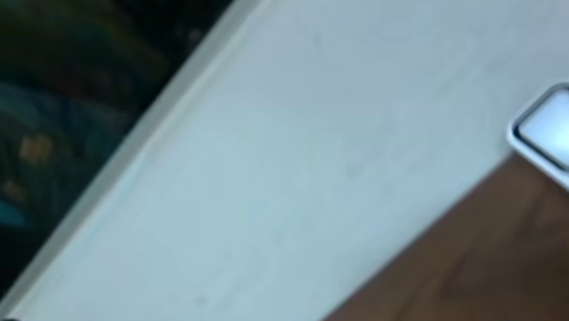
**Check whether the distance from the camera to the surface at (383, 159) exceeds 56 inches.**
No.

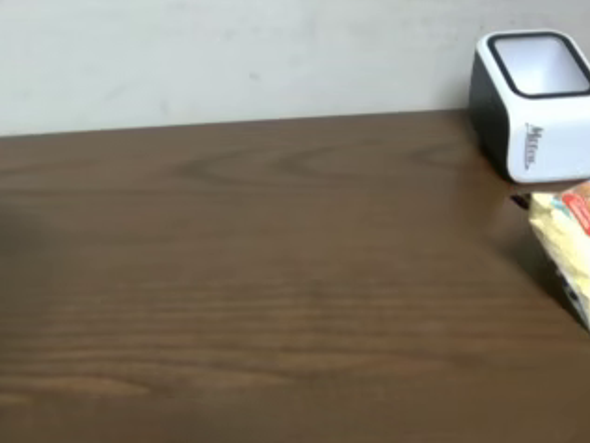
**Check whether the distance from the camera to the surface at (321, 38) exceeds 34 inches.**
No.

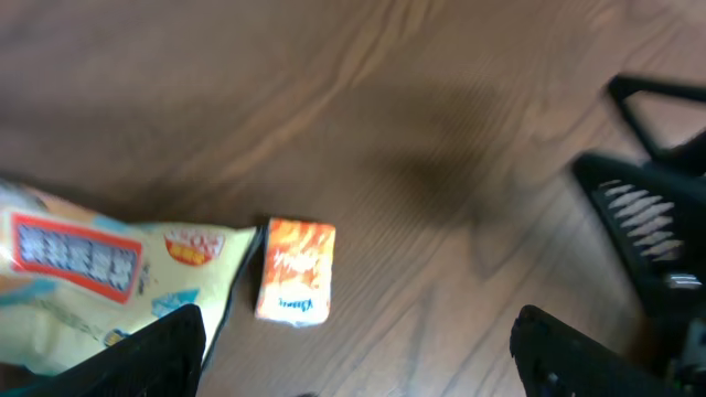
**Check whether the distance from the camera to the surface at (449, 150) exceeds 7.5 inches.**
Yes.

